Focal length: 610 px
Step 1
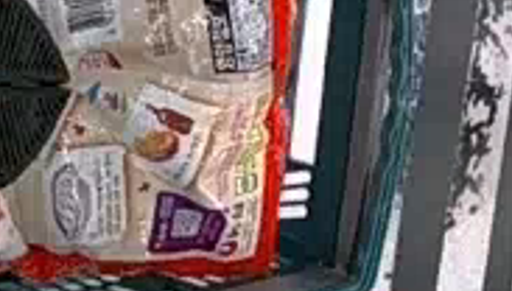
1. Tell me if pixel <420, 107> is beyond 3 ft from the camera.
Yes
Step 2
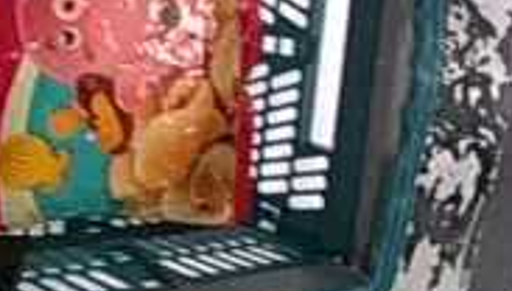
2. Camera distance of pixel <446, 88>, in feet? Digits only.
5.6
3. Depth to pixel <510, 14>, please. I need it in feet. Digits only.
5.9
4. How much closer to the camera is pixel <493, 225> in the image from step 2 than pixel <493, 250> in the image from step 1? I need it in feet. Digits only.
2.3
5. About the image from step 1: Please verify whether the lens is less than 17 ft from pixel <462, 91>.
Yes
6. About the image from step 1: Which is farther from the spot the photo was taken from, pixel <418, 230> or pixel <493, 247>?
pixel <493, 247>
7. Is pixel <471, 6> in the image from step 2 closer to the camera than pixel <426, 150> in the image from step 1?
Yes
